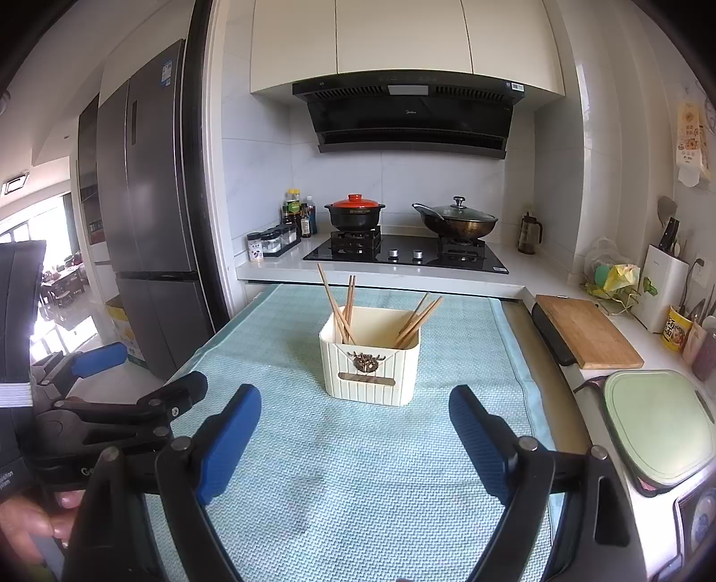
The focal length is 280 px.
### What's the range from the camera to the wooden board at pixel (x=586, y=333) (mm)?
467 millimetres

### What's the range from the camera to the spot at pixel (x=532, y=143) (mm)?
962 millimetres

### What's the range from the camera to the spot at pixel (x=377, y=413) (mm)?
454 millimetres

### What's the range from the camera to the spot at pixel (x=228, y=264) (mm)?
946 millimetres

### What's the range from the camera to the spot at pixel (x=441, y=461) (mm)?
354 millimetres

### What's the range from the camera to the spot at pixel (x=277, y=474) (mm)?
343 millimetres

